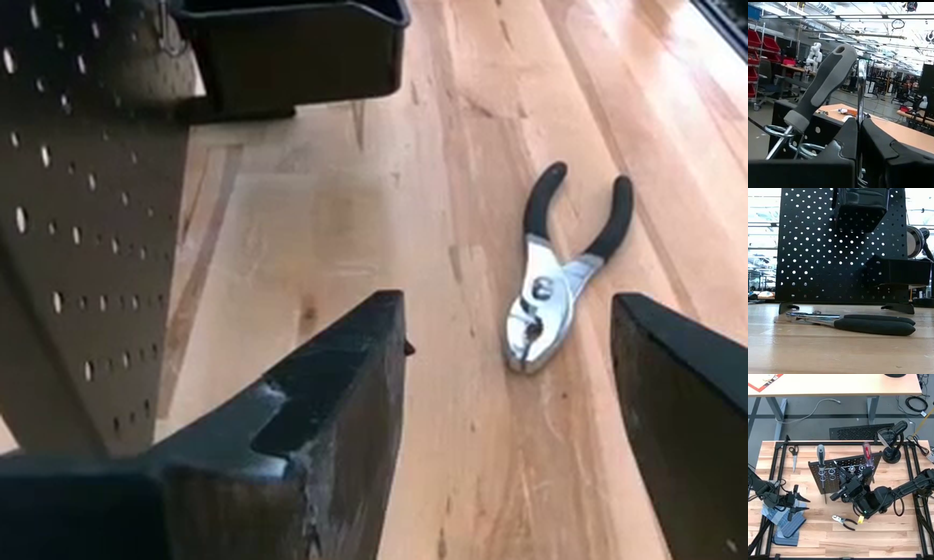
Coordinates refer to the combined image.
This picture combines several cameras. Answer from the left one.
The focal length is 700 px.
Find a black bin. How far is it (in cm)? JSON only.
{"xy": [287, 20], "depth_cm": 31.5}
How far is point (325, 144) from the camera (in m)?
0.417
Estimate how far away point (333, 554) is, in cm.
6.7
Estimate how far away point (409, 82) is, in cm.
48.5
